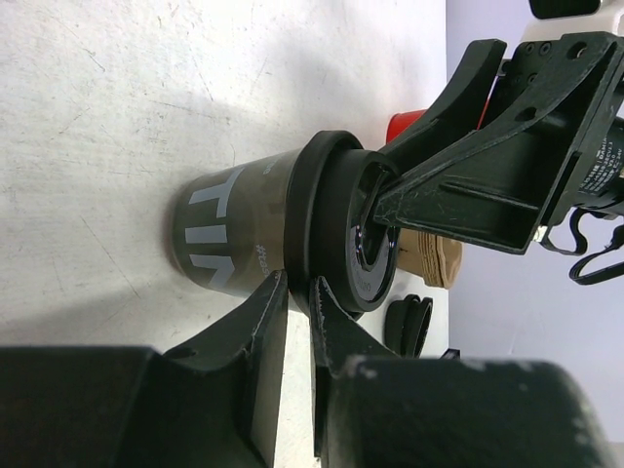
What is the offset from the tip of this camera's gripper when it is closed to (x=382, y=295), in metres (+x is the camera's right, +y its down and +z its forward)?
(0.039, 0.010, 0.031)

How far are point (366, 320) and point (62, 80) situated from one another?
0.342 m

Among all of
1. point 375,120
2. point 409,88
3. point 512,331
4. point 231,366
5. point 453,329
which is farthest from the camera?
point 453,329

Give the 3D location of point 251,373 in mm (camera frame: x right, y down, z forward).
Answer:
(-11, 25, 71)

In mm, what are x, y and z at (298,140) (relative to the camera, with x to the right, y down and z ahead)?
(-9, -78, 307)

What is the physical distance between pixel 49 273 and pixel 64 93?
7.7cm

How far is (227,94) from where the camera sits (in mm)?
241

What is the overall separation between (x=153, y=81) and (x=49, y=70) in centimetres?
5.0

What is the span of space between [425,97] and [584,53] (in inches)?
17.88

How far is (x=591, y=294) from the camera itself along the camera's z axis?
0.646m

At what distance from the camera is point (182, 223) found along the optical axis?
0.636ft

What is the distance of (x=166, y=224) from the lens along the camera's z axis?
0.672ft

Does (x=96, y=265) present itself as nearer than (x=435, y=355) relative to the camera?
Yes

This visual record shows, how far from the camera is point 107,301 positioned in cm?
17.8

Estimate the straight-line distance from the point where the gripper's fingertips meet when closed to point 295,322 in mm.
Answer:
163

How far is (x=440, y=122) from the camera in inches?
8.36

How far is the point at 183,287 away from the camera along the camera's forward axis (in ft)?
0.703

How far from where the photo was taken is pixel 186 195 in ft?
0.662

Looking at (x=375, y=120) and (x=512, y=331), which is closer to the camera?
(x=375, y=120)

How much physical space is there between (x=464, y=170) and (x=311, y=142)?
7.6cm

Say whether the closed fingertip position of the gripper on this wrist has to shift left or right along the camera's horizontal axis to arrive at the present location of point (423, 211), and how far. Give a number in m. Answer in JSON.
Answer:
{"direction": "right", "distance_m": 0.059}

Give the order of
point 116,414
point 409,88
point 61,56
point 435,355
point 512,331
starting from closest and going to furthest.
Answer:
point 116,414 < point 61,56 < point 409,88 < point 435,355 < point 512,331

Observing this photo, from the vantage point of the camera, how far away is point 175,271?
210mm

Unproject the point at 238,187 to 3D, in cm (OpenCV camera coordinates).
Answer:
(-3.2, -2.2, 16.9)

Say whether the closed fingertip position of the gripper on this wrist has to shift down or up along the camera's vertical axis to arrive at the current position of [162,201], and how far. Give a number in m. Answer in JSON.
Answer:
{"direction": "up", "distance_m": 0.037}

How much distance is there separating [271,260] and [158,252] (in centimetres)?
8.1

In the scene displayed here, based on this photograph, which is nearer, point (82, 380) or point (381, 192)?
point (82, 380)
